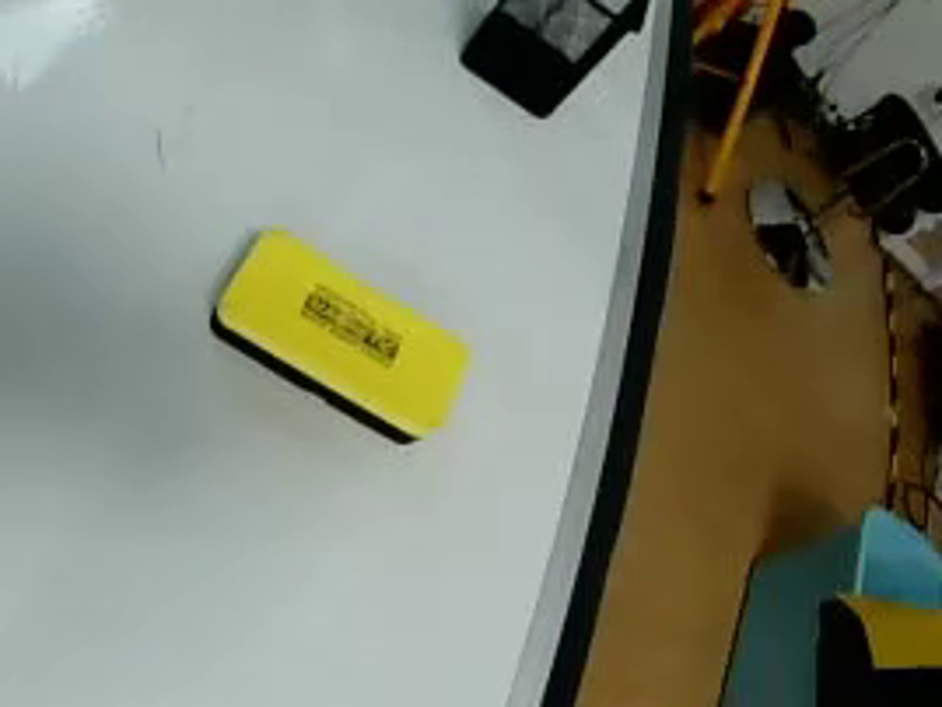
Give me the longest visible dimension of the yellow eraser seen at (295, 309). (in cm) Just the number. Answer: 10.9
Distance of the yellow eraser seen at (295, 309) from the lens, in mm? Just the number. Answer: 310
